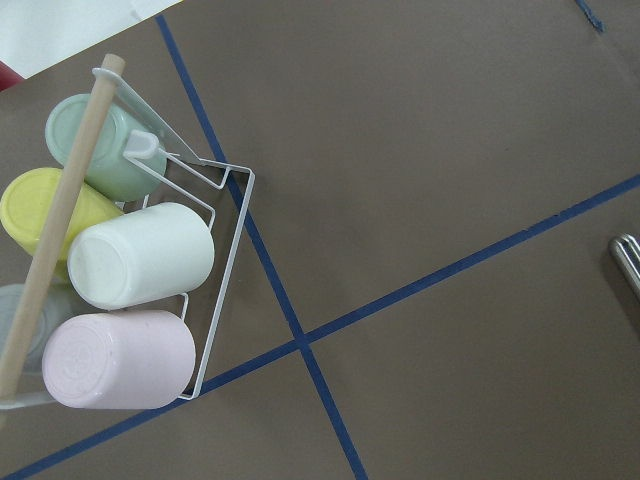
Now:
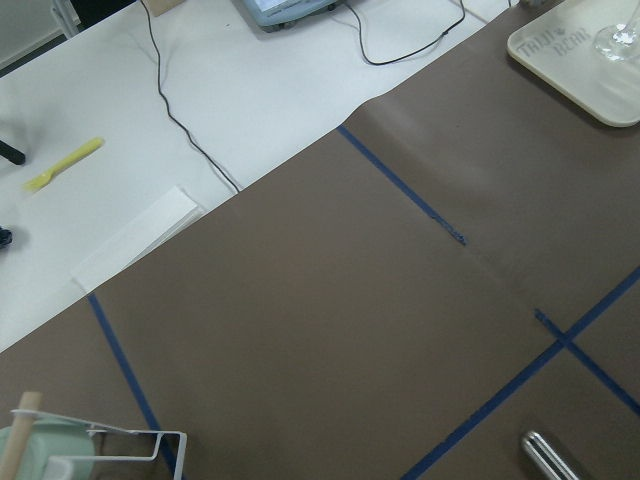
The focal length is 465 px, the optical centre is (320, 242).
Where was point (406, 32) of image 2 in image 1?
out of view
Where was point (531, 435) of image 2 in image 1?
[626, 238]
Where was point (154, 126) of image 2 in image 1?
out of view
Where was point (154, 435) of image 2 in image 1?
[222, 168]
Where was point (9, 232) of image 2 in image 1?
out of view
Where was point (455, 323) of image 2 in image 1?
[569, 115]
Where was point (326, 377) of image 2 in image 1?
[412, 146]
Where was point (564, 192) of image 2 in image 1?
out of view
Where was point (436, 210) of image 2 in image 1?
out of view
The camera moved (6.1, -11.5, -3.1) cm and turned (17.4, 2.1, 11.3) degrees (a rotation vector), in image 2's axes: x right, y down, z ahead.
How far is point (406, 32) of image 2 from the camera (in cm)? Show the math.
Match in image 1: out of view, so can't triangulate
Estimated depth ~ 87.2 cm
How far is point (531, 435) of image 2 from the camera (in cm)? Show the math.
Match in image 1: (626, 238)
Lens distortion: small
Without the rotation = (626, 238) rotated by (-17.4, -2.1, -11.3) degrees = (616, 321)
Parallax in y = 321 - 435 = -114 px
Pixels from centre = 321 - 242 = 79 px
Depth = (focal length * move down - pixels from centre * move ahead) / parallax = (465 * (-11.5) - 79 * (-3.1)) / (-114) = (-5347.5 - (-244.9)) / (-114) = -5102.6 / (-114) = 44.8 cm
